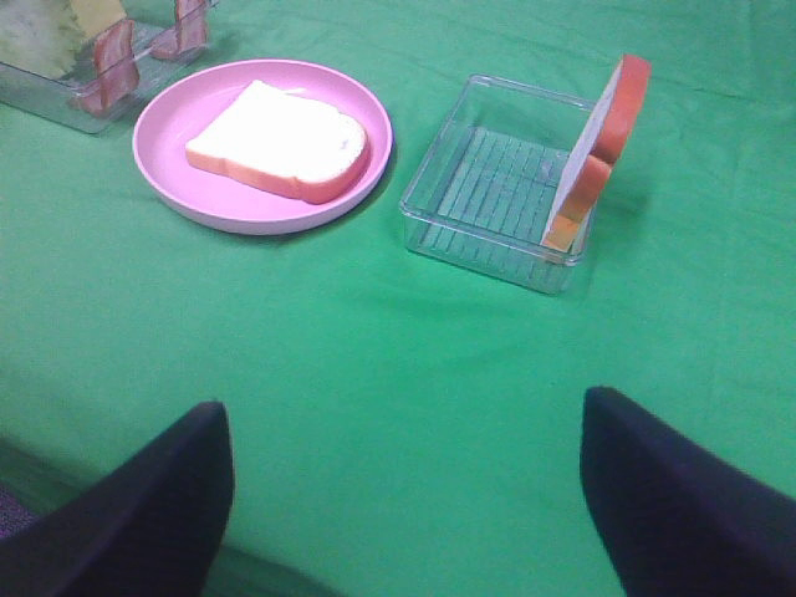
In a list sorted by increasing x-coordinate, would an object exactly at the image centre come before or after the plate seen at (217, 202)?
After

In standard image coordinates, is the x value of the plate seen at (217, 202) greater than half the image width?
No

